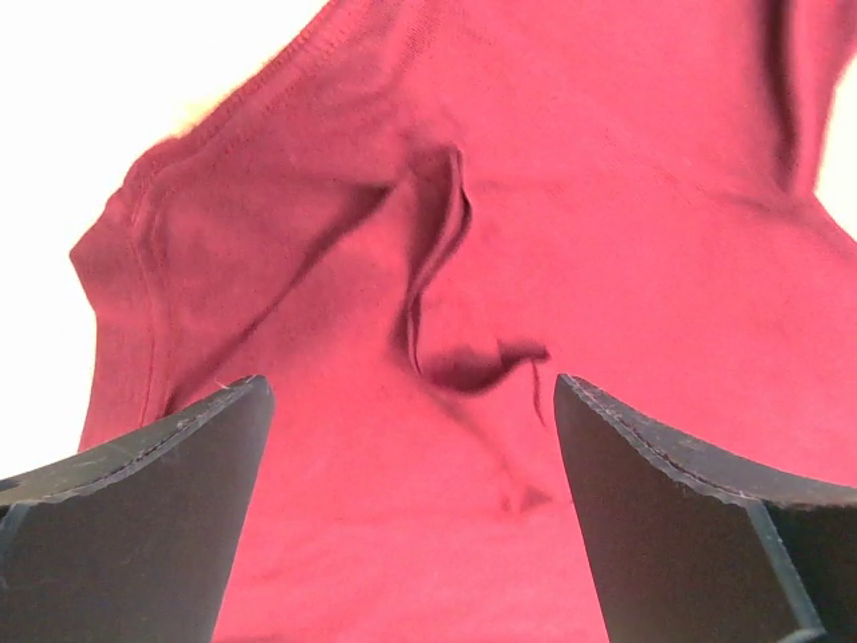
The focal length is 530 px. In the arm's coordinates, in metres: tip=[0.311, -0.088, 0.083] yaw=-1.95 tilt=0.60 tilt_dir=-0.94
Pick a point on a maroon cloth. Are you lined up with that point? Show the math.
Maroon cloth: at (462, 201)
Spot straight below the gripper: (360, 311)
Error right in the picture ≈ 0.042 m
Error up in the picture ≈ 0.040 m
Picture right, in the arm's axes = (cos(yaw), sin(yaw)) = (cos(-1.95), sin(-1.95)) = (-0.370, -0.929)
Picture up, in the arm's axes = (-sin(yaw), cos(yaw)) = (0.929, -0.370)
Move = error right × picture right + error up × picture up = 0.042 × (-0.370, -0.929) + 0.040 × (0.929, -0.370) = (0.022, -0.054) m
Goal = tip + move = (0.311, -0.088) + (0.022, -0.054) = (0.333, -0.142) m
Length of the move = √(0.022² + (-0.054)²) = 0.058 m
Lined up (within 0.02 m)? 0.058 ≥ 0.02, so no
